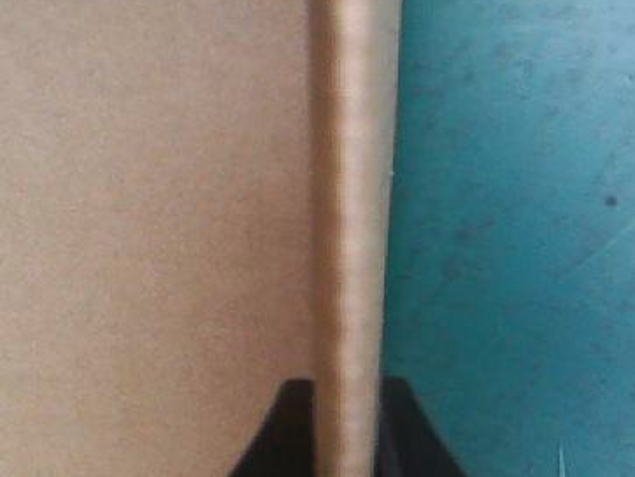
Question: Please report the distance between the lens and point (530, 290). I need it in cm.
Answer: Point (530, 290) sits about 17.7 centimeters away.

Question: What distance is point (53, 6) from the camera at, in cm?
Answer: It's 17.4 centimeters away.

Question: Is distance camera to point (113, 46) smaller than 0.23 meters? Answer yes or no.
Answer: yes

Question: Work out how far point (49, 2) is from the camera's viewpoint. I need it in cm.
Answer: The depth is 17.4 centimeters.

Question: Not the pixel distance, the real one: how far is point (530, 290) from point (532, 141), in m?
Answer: I'd say 0.030 meters.

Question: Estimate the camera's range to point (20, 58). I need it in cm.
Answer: Maybe 17.7 centimeters.

